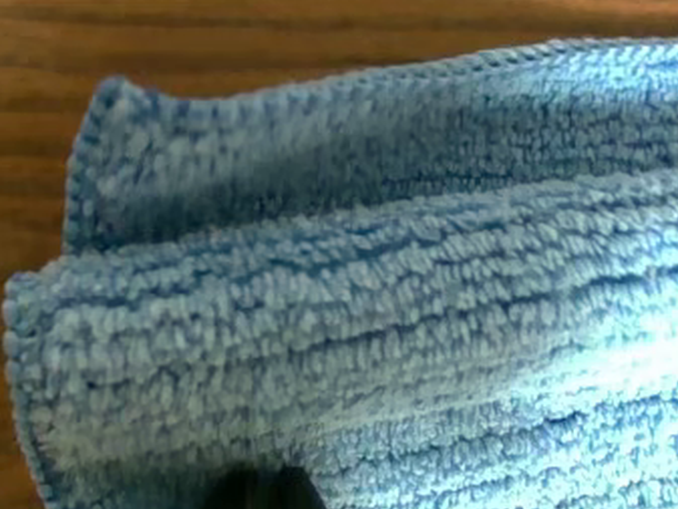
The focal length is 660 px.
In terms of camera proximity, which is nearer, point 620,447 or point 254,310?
point 254,310

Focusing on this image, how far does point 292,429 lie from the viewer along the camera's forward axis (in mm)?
84

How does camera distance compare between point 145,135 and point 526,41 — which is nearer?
point 145,135

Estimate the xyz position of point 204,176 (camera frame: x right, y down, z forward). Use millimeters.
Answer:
(-17, -10, 82)

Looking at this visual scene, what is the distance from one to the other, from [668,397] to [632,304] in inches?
0.78

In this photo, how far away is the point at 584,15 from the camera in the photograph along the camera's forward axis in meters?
0.105

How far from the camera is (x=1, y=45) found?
0.253 ft

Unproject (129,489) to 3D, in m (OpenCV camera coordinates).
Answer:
(-0.027, 0.030, 0.080)

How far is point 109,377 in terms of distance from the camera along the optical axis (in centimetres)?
7.4

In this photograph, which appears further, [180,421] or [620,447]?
[620,447]

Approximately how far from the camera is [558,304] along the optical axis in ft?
0.296

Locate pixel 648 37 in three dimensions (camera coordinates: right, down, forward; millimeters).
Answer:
(48, -34, 110)

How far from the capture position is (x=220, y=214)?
3.30 inches

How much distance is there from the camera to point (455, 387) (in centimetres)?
8.9

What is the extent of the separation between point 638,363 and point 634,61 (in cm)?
4.4

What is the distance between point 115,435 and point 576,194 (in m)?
0.070

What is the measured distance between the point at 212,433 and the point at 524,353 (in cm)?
4.2

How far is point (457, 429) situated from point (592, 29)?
0.211 ft

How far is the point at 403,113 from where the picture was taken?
0.090 m

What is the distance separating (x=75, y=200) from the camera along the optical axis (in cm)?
8.0

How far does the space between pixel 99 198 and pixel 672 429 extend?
0.296 ft
